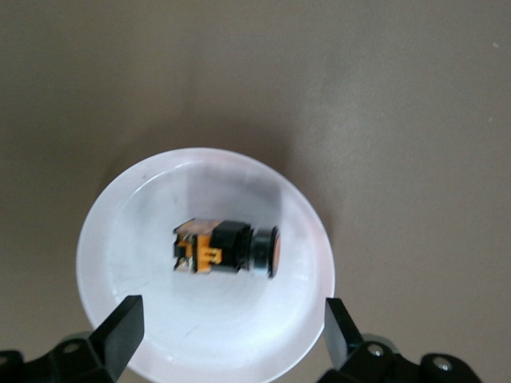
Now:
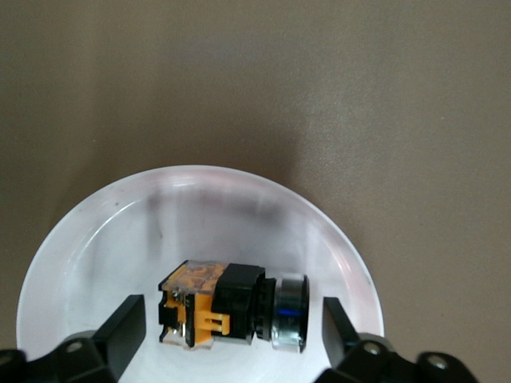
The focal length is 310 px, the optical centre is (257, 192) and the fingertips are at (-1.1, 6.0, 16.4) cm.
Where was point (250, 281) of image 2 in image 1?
[236, 229]
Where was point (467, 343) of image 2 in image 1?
[405, 285]
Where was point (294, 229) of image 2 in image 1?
[272, 197]
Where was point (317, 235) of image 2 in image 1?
[288, 201]
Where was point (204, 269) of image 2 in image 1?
[206, 223]
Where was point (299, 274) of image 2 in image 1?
[271, 226]
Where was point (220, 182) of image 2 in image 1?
[218, 161]
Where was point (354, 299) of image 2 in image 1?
[314, 248]
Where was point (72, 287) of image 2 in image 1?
[114, 234]
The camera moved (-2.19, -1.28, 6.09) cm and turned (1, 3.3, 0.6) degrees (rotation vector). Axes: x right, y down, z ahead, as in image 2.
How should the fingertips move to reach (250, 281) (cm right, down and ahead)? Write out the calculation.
Match in image 1: (236, 229)
Lens distortion: small
With the camera's turn undone = (236, 229) rotated by (-1, -3.3, -0.6) degrees = (218, 235)
Disparity in y = 235 - 281 = -46 px
Pixels from centre = 235 - 192 = 43 px
Depth = (focal length × move down - pixels from centre × move ahead) / disparity = (310 × (-1.28) - 43 × 6.09) / (-46) = (-396.8 - 261.87) / (-46) = -658.67 / (-46) = 14.3 cm
Right of the camera = (x - centre x) × depth / focal length = (250 - 257) × 14.3 / 310 = -0.3 cm
Down from the camera = (y - centre y) × depth / focal length = (281 - 192) × 14.3 / 310 = 4.1 cm
Offset = (right, down, depth) - fingertips = (-0.3, 4.1, 14.3) - (-1.1, 6.0, 16.4) = (0.8, -1.9, -2.1) cm
Between the fingers? no
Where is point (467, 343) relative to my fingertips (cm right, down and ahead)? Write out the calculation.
Match in image 1: (405, 285)
Lens distortion: small
With the camera's turn undone = (405, 285) rotated by (-1, -3.3, -0.6) degrees = (385, 287)
Disparity in x = 385 - 467 = -82 px
Pixels from centre = 385 - 257 = 128 px
Depth = (focal length × move right - pixels from centre × move ahead) / disparity = (310 × (-2.19) - 128 × 6.09) / (-82) = (-678.9 - 779.52) / (-82) = -1458.42 / (-82) = 17.8 cm
Right of the camera ≈ 12.2 cm
Down from the camera ≈ 8.8 cm
Offset = (right, down, depth) - fingertips = (12.2, 8.8, 17.8) - (-1.1, 6.0, 16.4) = (13.3, 2.8, 1.4) cm
Between the fingers? no
